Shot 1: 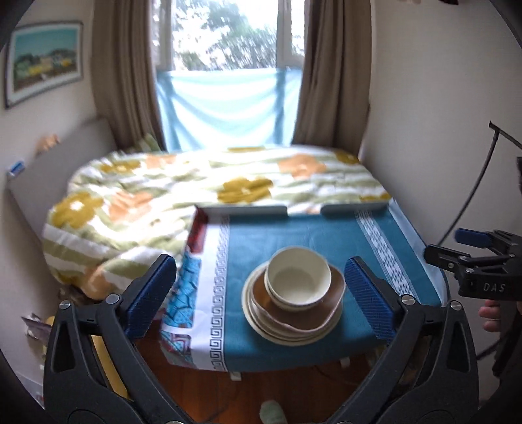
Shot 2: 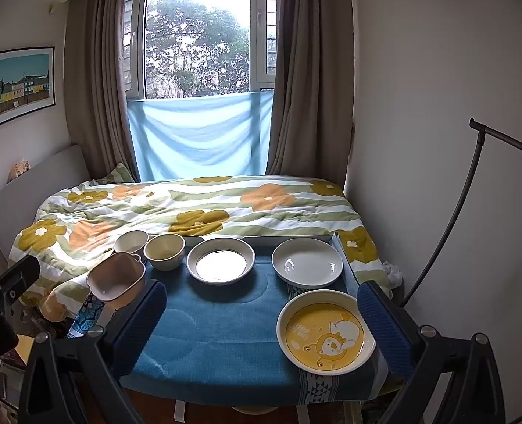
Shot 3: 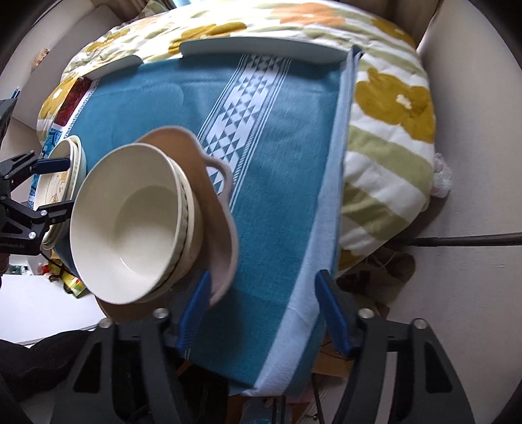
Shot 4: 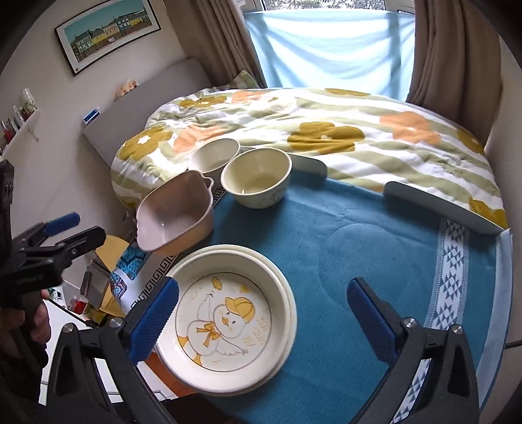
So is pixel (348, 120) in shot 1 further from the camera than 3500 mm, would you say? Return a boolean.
False
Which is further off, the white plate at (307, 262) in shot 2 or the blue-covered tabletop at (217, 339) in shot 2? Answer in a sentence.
Looking at the white plate at (307, 262) in shot 2 and the blue-covered tabletop at (217, 339) in shot 2, the one further back is the white plate.
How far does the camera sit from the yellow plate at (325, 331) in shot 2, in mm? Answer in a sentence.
The camera sees the yellow plate at (325, 331) in shot 2 at a depth of 393 mm.
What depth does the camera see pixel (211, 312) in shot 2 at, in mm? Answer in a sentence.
Measured from the camera, pixel (211, 312) in shot 2 is 449 mm away.
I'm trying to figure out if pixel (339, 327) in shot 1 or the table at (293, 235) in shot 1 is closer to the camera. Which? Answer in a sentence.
Between the table at (293, 235) in shot 1 and pixel (339, 327) in shot 1, the nearer to the camera turns out to be pixel (339, 327) in shot 1.
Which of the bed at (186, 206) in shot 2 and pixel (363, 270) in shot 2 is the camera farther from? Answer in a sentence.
Comparing how far the bed at (186, 206) in shot 2 and pixel (363, 270) in shot 2 are from the camera, the farther is the bed at (186, 206) in shot 2.
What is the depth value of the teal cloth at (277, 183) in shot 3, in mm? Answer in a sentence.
The distance between the lens and the teal cloth at (277, 183) in shot 3 is 187 mm.
